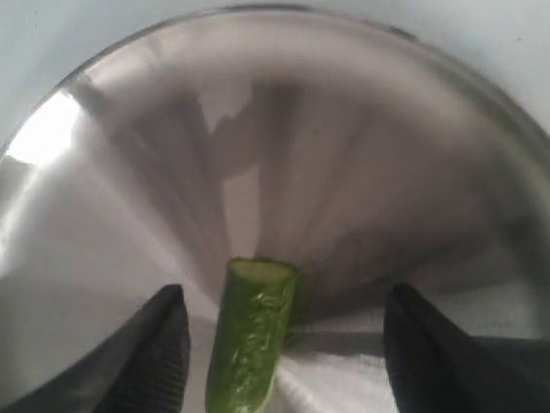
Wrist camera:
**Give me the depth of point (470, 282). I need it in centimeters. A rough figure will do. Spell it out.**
sixteen centimetres

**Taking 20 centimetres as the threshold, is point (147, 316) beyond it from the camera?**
nope

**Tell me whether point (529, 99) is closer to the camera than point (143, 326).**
nope

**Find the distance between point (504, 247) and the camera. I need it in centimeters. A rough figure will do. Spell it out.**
sixteen centimetres

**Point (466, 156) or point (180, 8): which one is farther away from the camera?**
point (180, 8)

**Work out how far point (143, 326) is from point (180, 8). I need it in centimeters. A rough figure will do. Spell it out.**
seventeen centimetres

